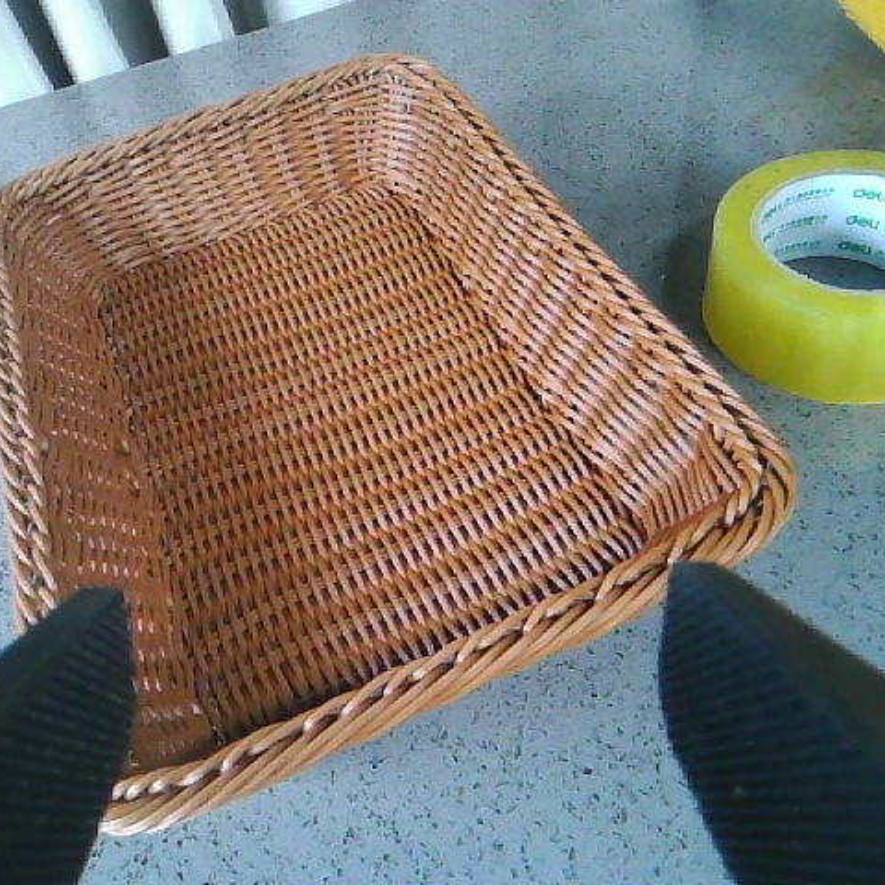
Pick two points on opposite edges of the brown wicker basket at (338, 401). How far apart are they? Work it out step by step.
True span ≈ 24.0 cm
Edge pixels: (11, 540), (621, 269)
Span in the image = sqrt((621 - 11)^2 + (540 - 269)^2) = 667 px
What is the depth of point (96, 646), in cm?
9.7
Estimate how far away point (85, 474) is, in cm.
35.0
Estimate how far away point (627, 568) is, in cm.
26.4
